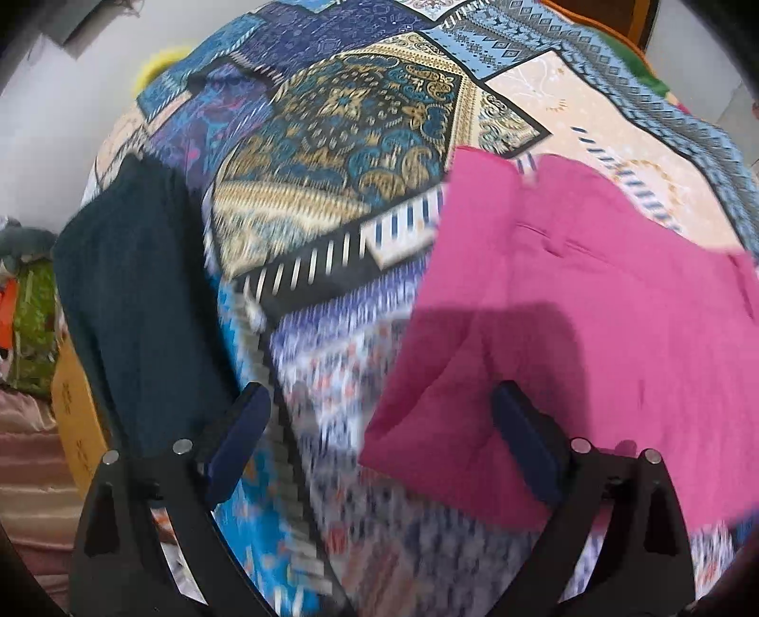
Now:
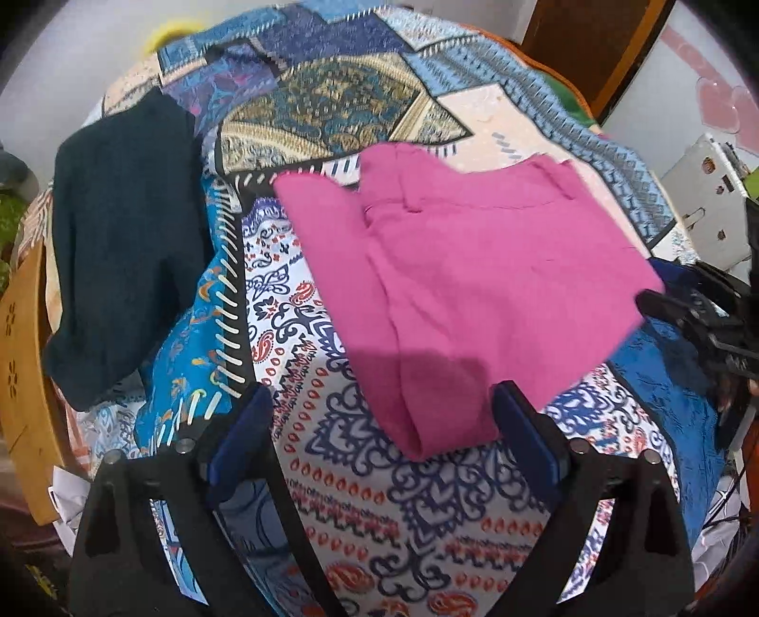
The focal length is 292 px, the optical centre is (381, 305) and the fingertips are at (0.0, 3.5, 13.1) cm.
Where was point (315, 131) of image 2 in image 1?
[337, 175]
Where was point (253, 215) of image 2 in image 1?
[283, 338]
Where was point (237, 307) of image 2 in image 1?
[294, 481]
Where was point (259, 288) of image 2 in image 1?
[316, 452]
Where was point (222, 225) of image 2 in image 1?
[246, 357]
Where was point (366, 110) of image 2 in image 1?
[401, 126]
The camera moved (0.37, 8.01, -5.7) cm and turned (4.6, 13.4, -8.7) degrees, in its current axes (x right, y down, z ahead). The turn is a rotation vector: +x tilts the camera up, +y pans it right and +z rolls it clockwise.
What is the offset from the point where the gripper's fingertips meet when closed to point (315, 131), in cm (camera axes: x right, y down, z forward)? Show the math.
In image 1: (337, 175)
Lens distortion: too large to triangulate
Depth ≈ 21.8 cm
Right of the camera ≈ -5.7 cm
Down from the camera ≈ -15.2 cm
Offset = (right, down, depth) - fingertips = (-5.7, -15.2, 21.8) - (0.0, 3.5, 13.1) = (-5.7, -18.7, 8.7) cm
Would closing now pinch that exact spot? no
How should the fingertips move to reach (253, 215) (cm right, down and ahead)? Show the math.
In image 1: (283, 338)
Lens distortion: too large to triangulate
Depth ≈ 18.2 cm
Right of the camera ≈ -8.8 cm
Down from the camera ≈ -6.2 cm
Offset = (right, down, depth) - fingertips = (-8.8, -6.2, 18.2) - (0.0, 3.5, 13.1) = (-8.8, -9.7, 5.1) cm
Would closing now pinch that exact spot? no
